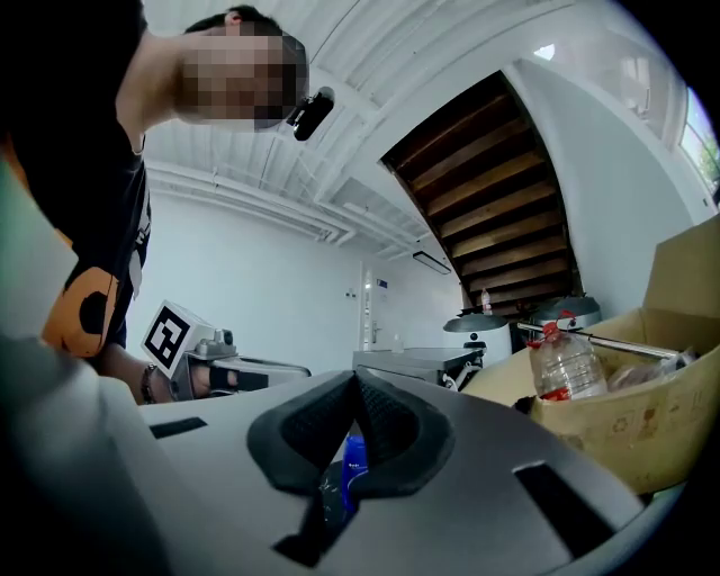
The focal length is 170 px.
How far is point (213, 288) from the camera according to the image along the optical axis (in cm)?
152.7

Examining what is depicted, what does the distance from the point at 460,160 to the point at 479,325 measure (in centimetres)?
132.2

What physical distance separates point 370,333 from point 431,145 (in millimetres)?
2391

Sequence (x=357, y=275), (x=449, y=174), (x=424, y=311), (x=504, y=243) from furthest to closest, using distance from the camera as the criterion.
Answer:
(x=424, y=311)
(x=357, y=275)
(x=504, y=243)
(x=449, y=174)

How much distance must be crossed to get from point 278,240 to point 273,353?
1419mm

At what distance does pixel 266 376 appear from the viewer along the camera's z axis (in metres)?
0.141

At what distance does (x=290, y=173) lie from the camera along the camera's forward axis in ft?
5.467

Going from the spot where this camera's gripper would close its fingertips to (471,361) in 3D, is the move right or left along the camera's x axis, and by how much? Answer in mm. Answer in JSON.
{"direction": "right", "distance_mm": 559}

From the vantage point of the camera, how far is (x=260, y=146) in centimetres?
128.0

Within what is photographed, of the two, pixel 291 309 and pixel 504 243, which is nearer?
pixel 504 243

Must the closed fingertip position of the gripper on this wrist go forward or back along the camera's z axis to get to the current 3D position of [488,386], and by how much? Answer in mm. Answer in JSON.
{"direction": "forward", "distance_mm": 302}

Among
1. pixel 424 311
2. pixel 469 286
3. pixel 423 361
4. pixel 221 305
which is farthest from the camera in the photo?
pixel 424 311

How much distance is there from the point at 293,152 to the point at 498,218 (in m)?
2.119

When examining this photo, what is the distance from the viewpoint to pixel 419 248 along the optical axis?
286.3cm

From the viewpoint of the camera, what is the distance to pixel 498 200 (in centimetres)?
118.7

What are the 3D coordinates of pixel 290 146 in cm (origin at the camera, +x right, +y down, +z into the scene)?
(-68.0, -137.0, 134.0)

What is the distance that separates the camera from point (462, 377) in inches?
21.06

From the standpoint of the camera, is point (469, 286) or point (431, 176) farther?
point (469, 286)

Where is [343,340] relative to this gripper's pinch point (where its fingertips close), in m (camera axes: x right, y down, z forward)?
(-0.214, 0.720, 2.192)

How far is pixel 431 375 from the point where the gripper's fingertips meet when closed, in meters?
0.562

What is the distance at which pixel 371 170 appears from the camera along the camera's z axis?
4.599ft

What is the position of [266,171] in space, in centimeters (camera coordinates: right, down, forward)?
(-106.2, -129.1, 157.8)

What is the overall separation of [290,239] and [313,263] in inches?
18.01

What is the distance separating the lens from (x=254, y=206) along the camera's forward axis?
178.6 centimetres

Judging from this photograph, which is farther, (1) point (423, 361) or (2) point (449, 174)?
(2) point (449, 174)

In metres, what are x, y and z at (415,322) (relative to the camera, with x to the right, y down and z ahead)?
(1.090, 0.725, 3.164)

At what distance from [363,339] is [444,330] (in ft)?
4.761
